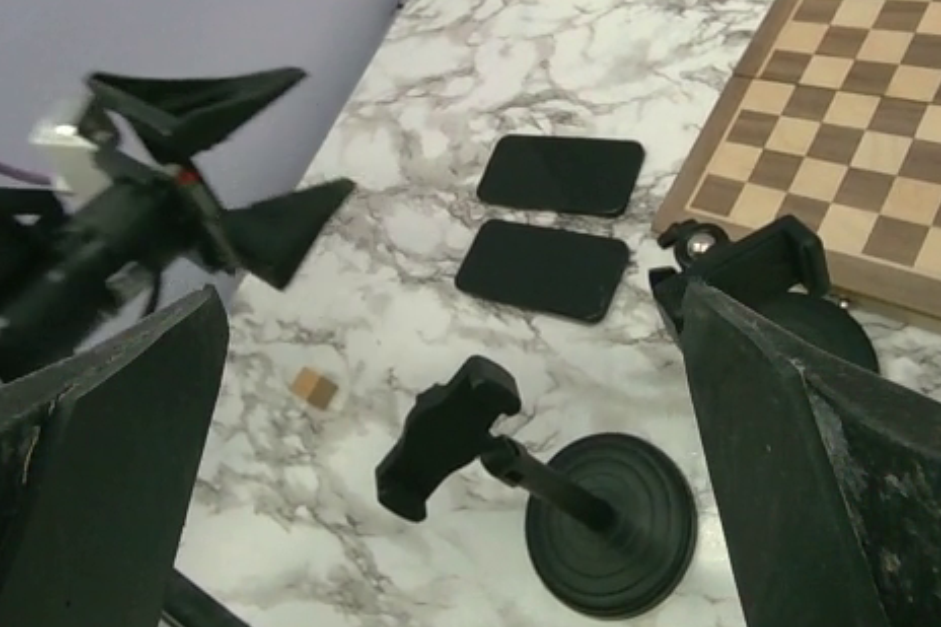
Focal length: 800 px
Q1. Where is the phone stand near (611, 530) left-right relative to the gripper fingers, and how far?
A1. Right 85 mm

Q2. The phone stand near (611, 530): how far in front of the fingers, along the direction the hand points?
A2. 80 mm

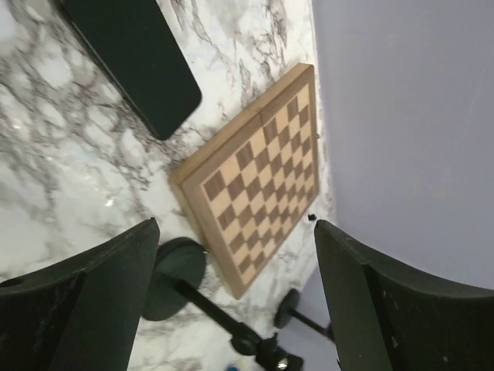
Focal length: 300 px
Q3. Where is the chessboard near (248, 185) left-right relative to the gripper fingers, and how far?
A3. Right 5 mm

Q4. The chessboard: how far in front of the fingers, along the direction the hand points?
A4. 193 mm

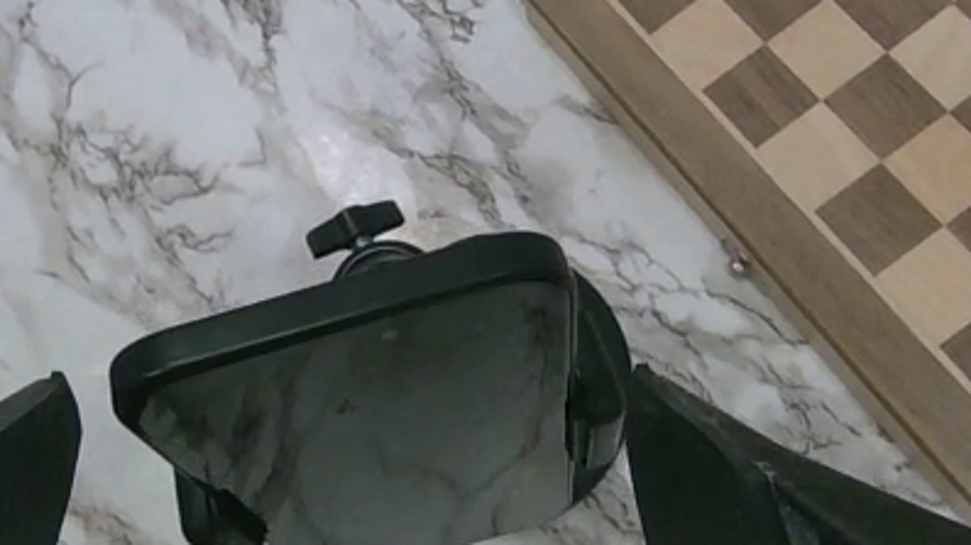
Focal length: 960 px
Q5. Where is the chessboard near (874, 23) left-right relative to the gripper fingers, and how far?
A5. Right 188 mm

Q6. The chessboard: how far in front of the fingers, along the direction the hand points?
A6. 216 mm

